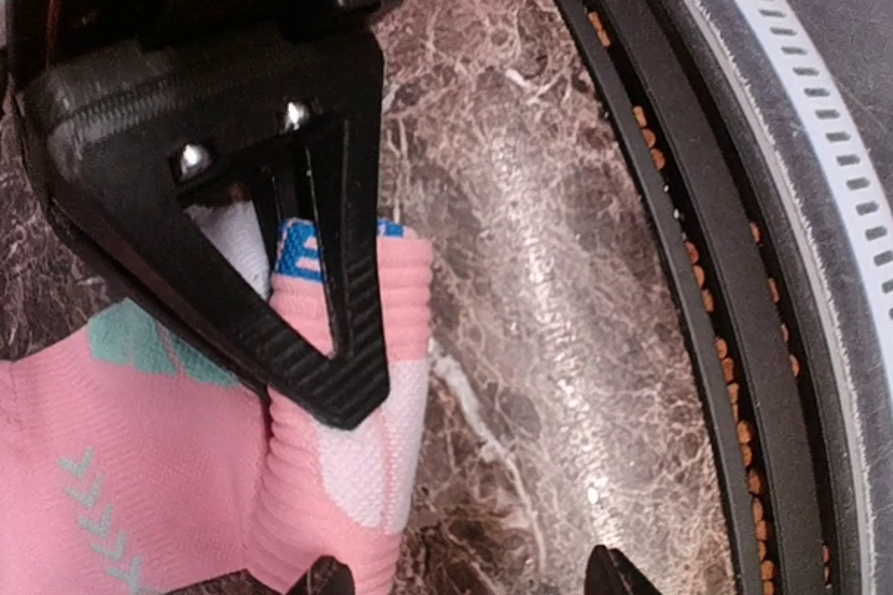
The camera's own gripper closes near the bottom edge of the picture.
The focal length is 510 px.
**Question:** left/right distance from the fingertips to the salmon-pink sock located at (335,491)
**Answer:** Lining my fingers up with the salmon-pink sock located at (335,491) takes a sideways move of 3.1 centimeters to the left.

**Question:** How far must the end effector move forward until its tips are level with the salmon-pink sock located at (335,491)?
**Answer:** The forward distance from the fingertips along the tool axis to the salmon-pink sock located at (335,491) is 1.9 centimeters.

